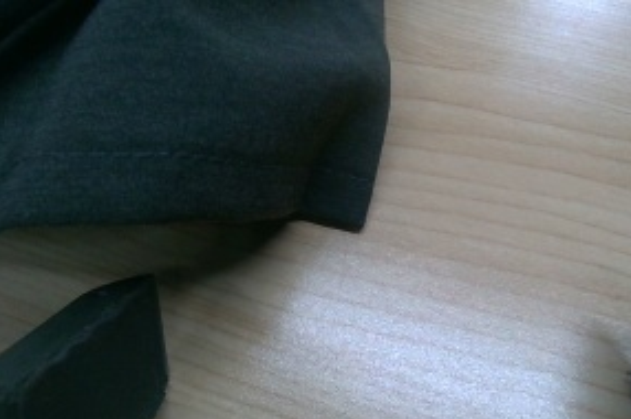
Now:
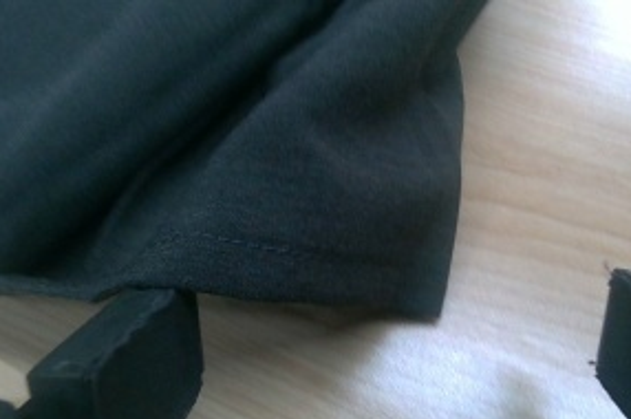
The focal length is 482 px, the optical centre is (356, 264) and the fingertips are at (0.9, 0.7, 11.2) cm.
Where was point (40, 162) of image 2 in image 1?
out of view
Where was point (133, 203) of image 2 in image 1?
out of view
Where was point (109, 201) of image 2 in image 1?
out of view
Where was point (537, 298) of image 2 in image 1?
[477, 198]
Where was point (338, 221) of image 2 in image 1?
[234, 111]
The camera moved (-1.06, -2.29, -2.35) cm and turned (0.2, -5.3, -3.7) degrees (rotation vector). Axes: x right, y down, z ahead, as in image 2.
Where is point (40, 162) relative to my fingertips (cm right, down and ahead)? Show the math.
Match in image 1: out of view, so can't triangulate
Estimated depth ≈ 13.2 cm
Right of the camera = (x - centre x) × depth / focal length = (40 - 356) × 13.2 / 482 = -8.7 cm
Down from the camera = (y - centre y) × depth / focal length = (162 - 264) × 13.2 / 482 = -2.8 cm
Offset = (right, down, depth) - fingertips = (-8.7, -2.8, 13.2) - (0.9, 0.7, 11.2) = (-9.6, -3.5, 2.0) cm
Is that point where the fingertips would close? no
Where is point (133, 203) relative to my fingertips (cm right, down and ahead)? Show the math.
Match in image 1: out of view, so can't triangulate
Estimated depth ≈ 15.0 cm
Right of the camera = (x - centre x) × depth / focal length = (133 - 356) × 15.0 / 482 = -6.9 cm
Down from the camera = (y - centre y) × depth / focal length = (203 - 264) × 15.0 / 482 = -1.9 cm
Offset = (right, down, depth) - fingertips = (-6.9, -1.9, 15.0) - (0.9, 0.7, 11.2) = (-7.8, -2.6, 3.8) cm
Is that point where the fingertips would close? no
